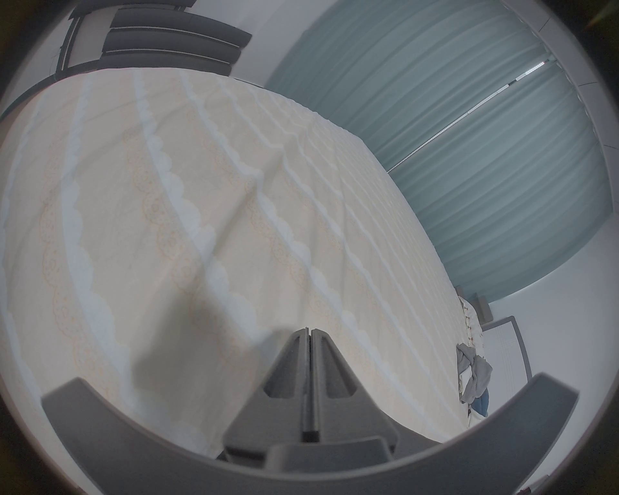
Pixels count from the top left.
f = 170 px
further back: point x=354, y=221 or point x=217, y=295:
point x=354, y=221
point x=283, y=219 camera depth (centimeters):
15.9
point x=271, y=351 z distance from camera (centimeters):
9.8
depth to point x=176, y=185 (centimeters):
10.1
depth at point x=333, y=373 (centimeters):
5.9
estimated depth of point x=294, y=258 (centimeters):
14.8
